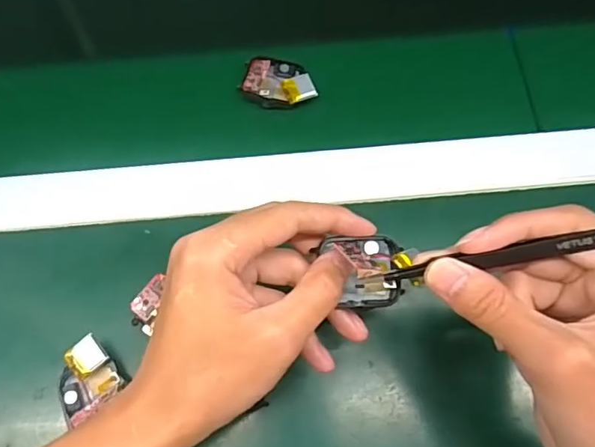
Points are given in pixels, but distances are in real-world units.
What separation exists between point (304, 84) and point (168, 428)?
251mm

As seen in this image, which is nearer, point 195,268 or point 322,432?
point 195,268

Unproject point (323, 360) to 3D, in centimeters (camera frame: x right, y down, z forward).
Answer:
(1.3, 7.1, 27.4)

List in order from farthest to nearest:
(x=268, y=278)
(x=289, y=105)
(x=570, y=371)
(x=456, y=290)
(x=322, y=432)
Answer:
1. (x=289, y=105)
2. (x=322, y=432)
3. (x=268, y=278)
4. (x=456, y=290)
5. (x=570, y=371)

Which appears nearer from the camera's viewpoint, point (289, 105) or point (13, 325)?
point (13, 325)

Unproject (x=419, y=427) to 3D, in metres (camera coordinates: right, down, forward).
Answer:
(0.071, 0.121, 0.318)

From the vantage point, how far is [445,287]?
0.240m

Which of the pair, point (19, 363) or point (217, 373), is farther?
point (19, 363)

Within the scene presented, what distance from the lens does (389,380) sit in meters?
0.326

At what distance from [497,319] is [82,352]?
0.741 ft

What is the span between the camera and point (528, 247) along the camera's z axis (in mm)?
240

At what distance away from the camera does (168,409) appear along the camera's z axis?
0.225m

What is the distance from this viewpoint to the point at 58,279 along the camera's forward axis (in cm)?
33.5

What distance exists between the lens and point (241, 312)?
23.7 cm

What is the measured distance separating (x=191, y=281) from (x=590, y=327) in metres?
0.170

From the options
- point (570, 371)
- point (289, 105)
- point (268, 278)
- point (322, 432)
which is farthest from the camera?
point (289, 105)

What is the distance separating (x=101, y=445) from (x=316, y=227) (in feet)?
0.459

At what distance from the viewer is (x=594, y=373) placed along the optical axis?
0.215 meters

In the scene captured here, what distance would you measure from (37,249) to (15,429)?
11.3 cm

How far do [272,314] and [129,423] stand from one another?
7.9 centimetres

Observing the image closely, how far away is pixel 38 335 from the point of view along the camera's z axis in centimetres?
32.1

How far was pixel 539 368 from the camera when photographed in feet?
0.729

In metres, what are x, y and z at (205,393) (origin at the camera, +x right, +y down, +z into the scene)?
(-0.040, 0.074, 0.224)
